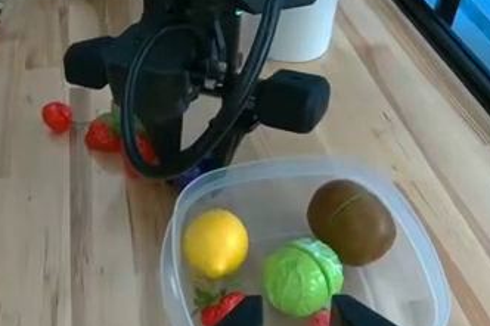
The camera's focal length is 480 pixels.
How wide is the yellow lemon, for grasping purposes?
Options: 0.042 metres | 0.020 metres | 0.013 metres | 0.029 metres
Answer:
0.042 metres
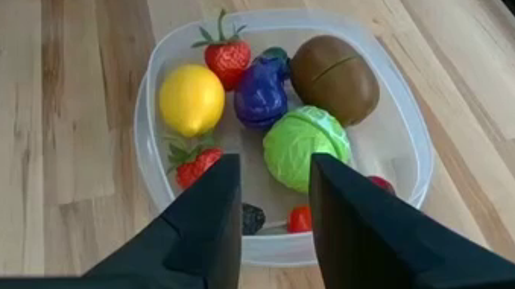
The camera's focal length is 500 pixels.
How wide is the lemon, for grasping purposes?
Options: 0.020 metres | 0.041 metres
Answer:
0.041 metres
